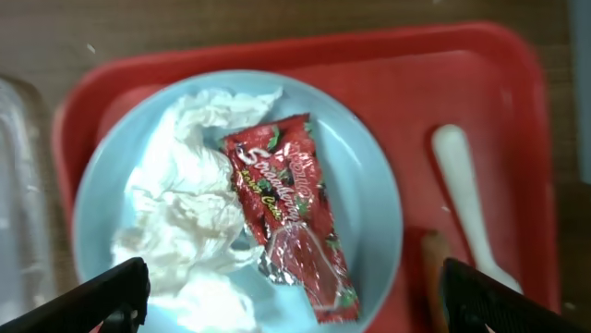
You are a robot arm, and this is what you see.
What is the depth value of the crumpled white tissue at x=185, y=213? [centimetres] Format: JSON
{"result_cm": 18.7}
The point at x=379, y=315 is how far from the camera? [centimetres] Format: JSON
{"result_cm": 21.2}
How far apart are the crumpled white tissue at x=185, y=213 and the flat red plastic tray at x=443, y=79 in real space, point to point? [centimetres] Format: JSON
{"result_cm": 19.3}
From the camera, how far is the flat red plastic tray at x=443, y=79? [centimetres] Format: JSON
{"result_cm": 20.4}
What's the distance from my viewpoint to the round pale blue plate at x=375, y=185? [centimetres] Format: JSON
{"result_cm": 19.7}
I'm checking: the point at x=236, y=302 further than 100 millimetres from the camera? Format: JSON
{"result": true}
